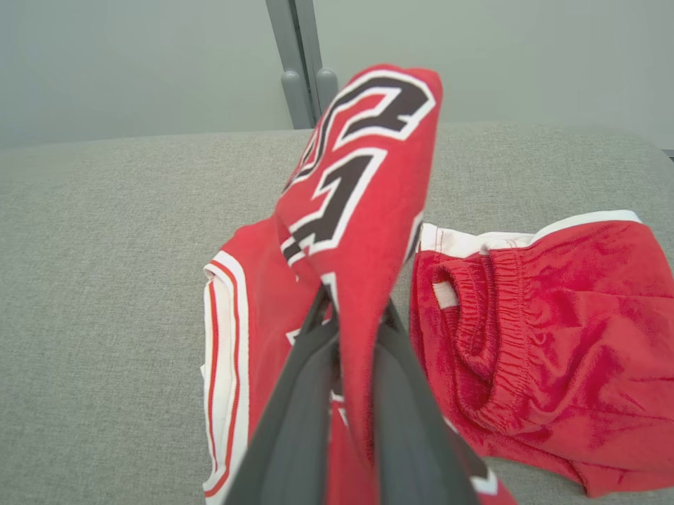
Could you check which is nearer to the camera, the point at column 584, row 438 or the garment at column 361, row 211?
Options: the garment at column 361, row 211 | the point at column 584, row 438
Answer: the garment at column 361, row 211
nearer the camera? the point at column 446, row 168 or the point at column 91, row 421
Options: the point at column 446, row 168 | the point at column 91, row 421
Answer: the point at column 91, row 421
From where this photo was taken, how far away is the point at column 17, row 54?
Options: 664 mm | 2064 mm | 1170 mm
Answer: 664 mm
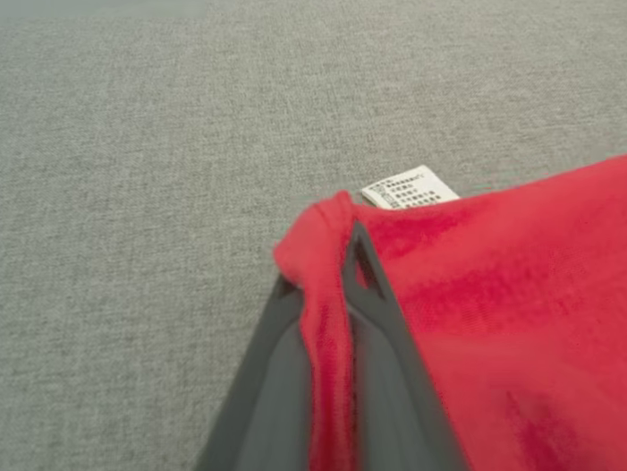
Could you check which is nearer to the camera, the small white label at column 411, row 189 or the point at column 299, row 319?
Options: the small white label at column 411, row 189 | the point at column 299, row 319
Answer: the point at column 299, row 319
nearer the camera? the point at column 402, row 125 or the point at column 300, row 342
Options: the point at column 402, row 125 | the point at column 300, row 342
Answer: the point at column 300, row 342
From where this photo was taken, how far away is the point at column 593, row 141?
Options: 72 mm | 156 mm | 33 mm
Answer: 156 mm
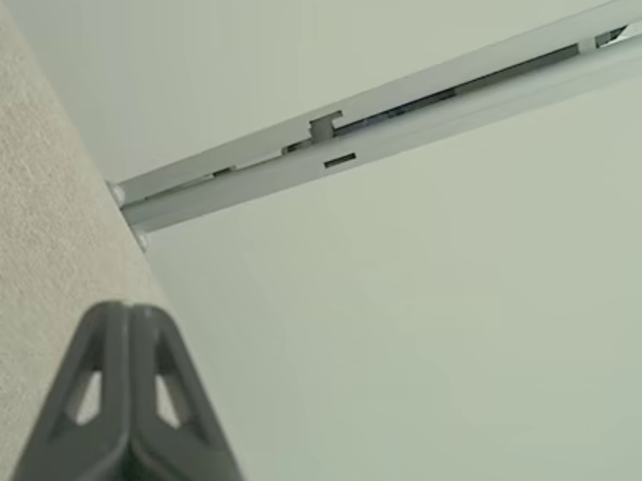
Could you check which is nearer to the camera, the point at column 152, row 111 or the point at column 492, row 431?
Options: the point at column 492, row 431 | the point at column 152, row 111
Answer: the point at column 152, row 111
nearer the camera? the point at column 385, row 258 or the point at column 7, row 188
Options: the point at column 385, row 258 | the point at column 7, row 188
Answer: the point at column 7, row 188
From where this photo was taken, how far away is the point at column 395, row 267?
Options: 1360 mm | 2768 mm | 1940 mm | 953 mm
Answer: 953 mm
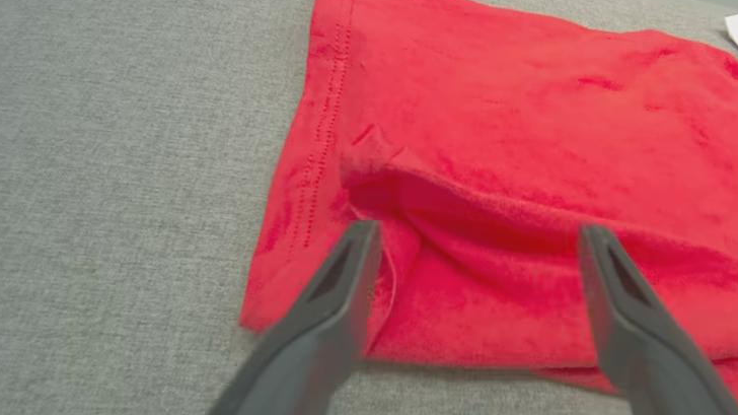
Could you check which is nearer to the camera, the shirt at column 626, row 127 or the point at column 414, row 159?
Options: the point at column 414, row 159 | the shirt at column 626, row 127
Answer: the point at column 414, row 159
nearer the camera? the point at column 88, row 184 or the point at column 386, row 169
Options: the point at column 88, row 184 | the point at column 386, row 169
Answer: the point at column 386, row 169
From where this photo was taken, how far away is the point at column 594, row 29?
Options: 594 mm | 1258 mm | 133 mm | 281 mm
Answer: 281 mm
